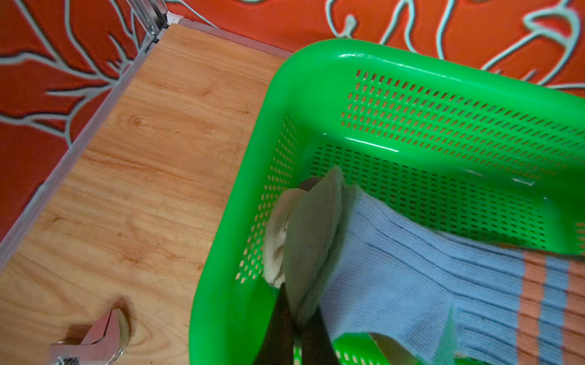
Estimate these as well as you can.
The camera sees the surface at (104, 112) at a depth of 11.8 inches.
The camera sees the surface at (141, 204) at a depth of 8.7 inches.
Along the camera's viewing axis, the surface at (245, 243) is 5.2 inches out.
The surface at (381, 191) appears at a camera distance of 9.1 inches.
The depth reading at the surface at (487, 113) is 7.4 inches.
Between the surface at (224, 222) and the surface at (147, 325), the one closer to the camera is the surface at (224, 222).
